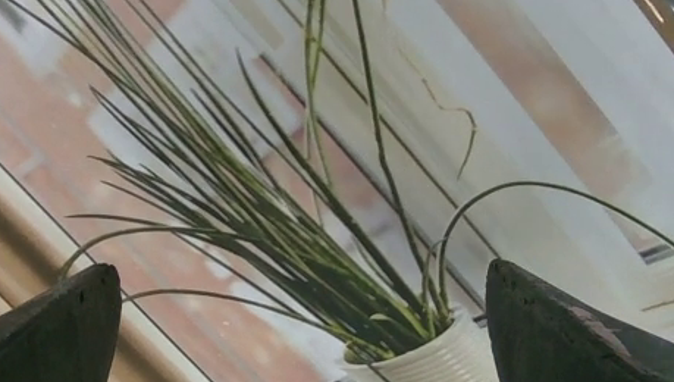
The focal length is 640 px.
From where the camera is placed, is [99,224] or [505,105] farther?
[99,224]

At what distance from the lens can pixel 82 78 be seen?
174 mm

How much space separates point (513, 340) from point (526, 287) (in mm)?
12

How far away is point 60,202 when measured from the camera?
0.196 meters

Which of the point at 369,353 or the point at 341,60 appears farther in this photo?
the point at 369,353

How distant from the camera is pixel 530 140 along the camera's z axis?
150mm

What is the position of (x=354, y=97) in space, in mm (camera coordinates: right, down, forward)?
(4, -23, 157)

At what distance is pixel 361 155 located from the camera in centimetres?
16.4

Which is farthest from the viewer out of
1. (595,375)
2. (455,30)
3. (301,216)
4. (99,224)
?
(99,224)

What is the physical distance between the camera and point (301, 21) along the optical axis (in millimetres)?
153

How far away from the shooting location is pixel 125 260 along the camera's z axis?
0.199m

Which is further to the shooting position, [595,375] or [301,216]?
[301,216]

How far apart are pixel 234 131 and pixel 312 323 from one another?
6.2cm

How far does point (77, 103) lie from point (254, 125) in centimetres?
5.4

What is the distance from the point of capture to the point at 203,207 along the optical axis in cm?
18.2

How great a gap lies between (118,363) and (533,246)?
0.149 metres

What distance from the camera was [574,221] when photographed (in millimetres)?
155

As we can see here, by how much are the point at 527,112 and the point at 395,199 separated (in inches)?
1.56

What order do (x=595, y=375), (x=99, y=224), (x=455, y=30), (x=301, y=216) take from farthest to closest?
(x=99, y=224), (x=301, y=216), (x=455, y=30), (x=595, y=375)

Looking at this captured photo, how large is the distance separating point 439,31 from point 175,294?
0.378ft

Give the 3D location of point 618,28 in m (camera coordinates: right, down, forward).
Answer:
(0.059, -0.034, 0.135)

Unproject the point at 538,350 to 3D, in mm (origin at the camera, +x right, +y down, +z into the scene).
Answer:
(36, 29, 115)

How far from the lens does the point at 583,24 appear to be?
136 millimetres
